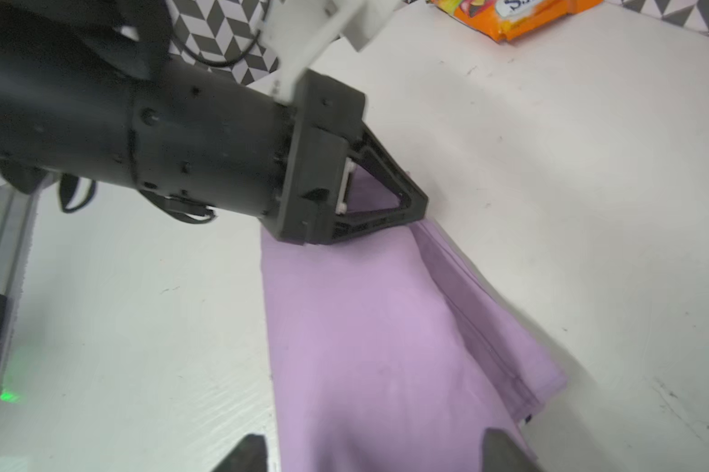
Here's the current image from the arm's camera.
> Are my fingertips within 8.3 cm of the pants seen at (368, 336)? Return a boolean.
True
